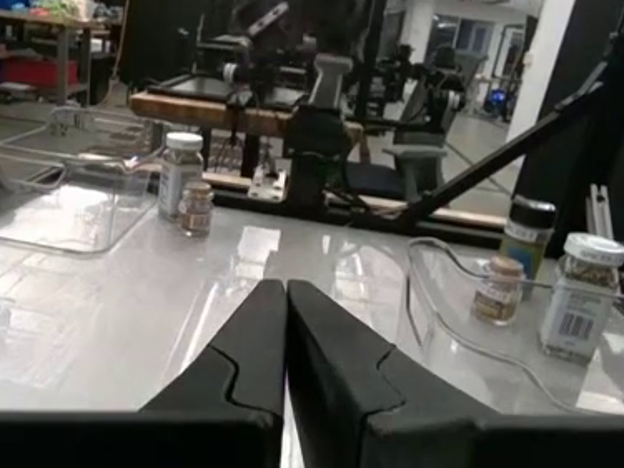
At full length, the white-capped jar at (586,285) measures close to 112 mm.
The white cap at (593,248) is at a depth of 458 mm.
